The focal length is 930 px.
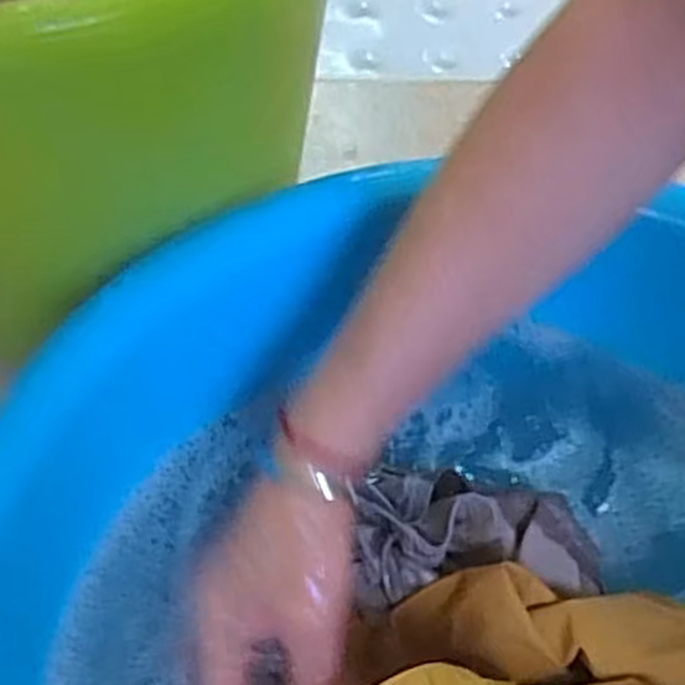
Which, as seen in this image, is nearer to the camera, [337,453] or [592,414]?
[337,453]

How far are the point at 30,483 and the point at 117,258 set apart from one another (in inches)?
4.93

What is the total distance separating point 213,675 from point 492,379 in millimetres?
214

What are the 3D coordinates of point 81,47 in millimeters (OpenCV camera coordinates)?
(-87, -95, 317)

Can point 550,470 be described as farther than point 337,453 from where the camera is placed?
Yes

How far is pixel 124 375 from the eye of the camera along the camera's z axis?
1.423ft

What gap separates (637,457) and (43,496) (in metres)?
0.300

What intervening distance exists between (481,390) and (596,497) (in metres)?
0.081

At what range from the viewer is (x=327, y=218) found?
0.446 meters

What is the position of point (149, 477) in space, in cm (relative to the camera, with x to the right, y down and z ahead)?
(-9.8, 7.0, 46.4)

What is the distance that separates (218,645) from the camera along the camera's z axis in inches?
15.14

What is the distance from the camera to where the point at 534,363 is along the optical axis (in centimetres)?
50.2

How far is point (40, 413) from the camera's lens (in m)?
0.412

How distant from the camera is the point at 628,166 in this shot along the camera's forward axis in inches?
13.95

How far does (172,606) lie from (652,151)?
284 millimetres

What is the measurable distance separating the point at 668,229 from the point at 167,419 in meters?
0.263

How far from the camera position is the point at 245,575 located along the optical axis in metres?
0.382

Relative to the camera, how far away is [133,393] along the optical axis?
0.442 metres

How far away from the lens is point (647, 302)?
49.2 cm

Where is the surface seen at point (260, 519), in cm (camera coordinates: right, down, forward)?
(-3.5, 7.5, 38.4)
